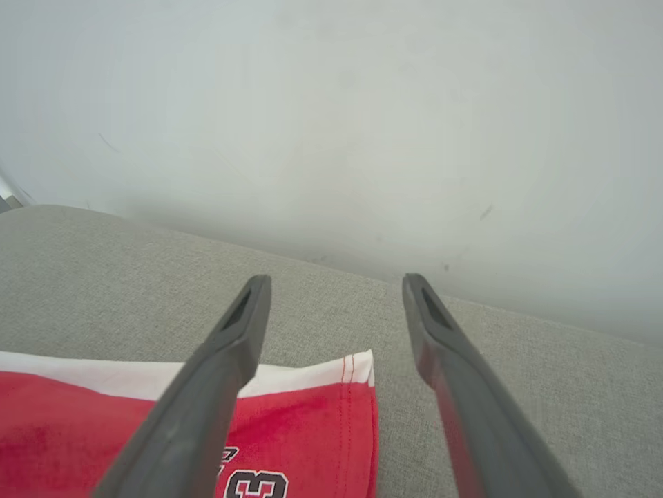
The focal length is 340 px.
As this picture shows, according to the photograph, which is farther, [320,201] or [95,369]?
[320,201]

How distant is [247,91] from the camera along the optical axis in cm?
36.2

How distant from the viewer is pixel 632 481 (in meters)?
0.162

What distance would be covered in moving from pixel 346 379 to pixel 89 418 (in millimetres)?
150

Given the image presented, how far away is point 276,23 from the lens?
0.985ft

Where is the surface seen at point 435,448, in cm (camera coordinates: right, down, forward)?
(5.7, 11.0, 18.2)

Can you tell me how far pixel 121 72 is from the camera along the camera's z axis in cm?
42.9

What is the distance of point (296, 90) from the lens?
0.334 metres

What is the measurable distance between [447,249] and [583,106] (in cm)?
18.3

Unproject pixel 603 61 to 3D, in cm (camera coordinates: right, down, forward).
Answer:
(18.2, -12.5, 21.0)

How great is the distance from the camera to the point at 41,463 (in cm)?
18.1

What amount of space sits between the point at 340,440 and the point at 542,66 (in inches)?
11.05

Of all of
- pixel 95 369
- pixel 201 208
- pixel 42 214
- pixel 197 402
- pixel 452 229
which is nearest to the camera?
pixel 197 402

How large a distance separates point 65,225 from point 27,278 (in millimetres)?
87

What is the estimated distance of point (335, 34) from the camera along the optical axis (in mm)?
283

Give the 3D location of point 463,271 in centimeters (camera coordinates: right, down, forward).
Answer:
(15.2, 2.6, 38.3)

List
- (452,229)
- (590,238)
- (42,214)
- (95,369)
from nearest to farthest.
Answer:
(95,369) < (590,238) < (452,229) < (42,214)

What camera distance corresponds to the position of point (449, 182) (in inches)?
12.63

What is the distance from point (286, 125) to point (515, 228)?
10.19 inches

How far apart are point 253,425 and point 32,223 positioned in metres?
0.389

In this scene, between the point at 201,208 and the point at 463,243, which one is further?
the point at 201,208

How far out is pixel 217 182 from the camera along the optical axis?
483 millimetres

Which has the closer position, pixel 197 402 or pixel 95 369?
pixel 197 402
